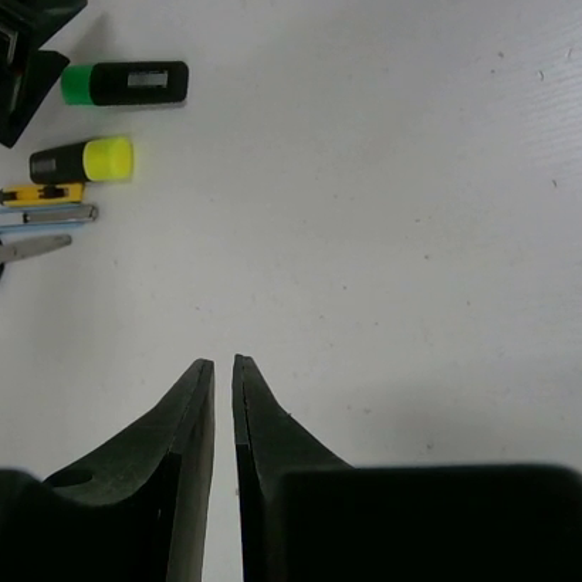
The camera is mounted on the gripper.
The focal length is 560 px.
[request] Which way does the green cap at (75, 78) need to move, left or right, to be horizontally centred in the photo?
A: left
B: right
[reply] B
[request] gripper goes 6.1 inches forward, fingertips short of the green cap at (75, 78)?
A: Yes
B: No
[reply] A
